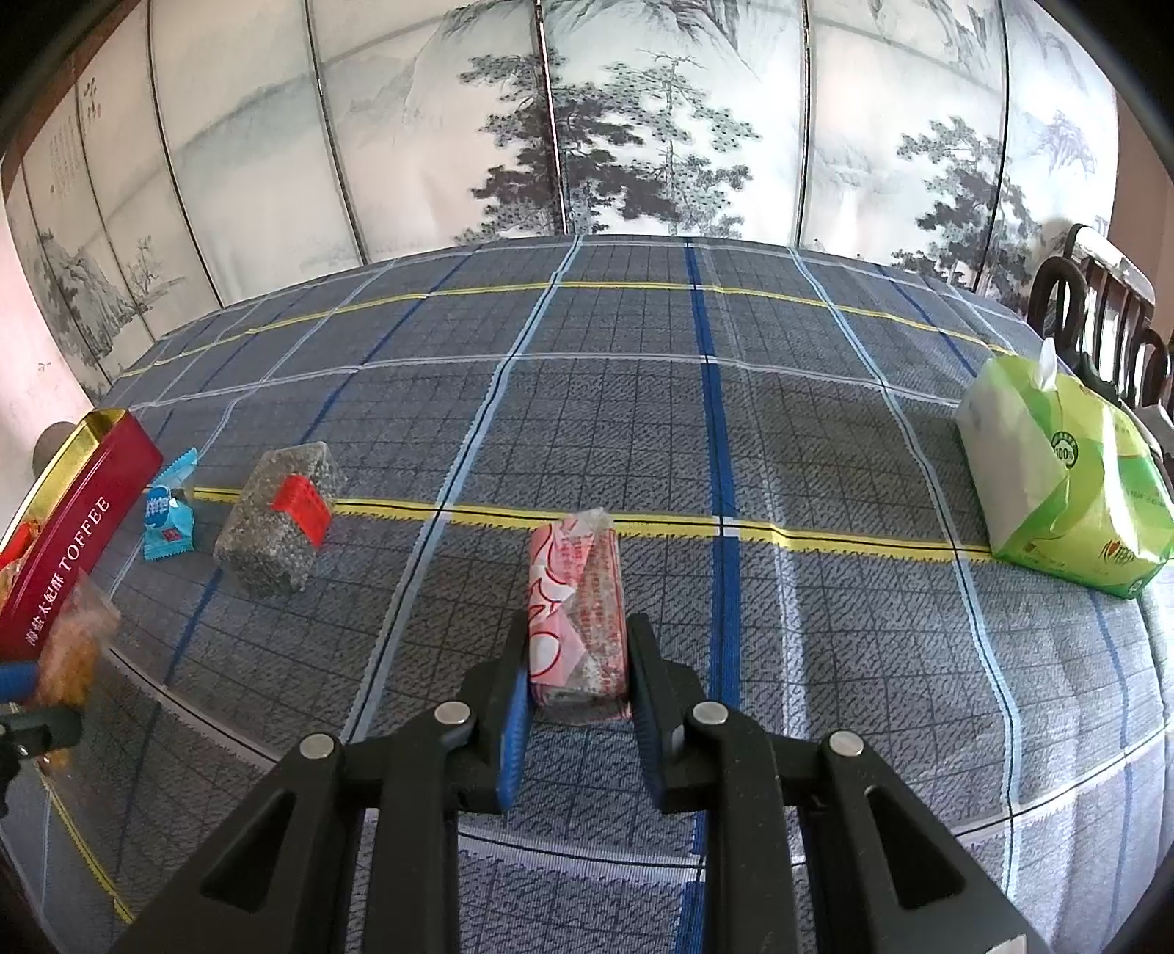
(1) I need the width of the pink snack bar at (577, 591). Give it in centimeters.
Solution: 2.2 centimeters or so.
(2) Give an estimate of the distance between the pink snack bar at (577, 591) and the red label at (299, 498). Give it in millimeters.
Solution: Estimated: 117 millimeters.
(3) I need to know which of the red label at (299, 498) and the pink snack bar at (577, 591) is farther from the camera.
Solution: I'd go with the red label.
